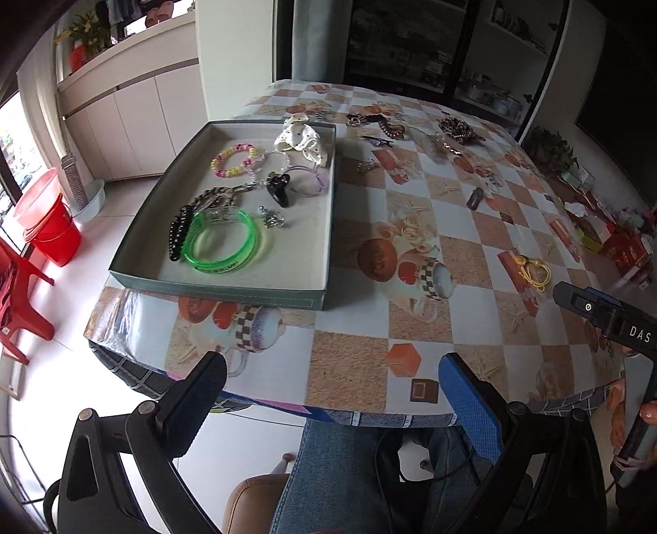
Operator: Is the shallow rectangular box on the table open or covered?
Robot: Open, with no lid on it
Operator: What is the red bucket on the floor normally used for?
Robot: It is normally used for holding or carrying water and other materials.
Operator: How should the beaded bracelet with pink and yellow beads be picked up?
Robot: It should be grasped gently and lifted without pulling hard, so that its string does not break.
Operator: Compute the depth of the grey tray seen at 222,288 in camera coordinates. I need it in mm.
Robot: 179 mm
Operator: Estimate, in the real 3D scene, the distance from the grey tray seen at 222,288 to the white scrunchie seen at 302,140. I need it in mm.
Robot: 217 mm
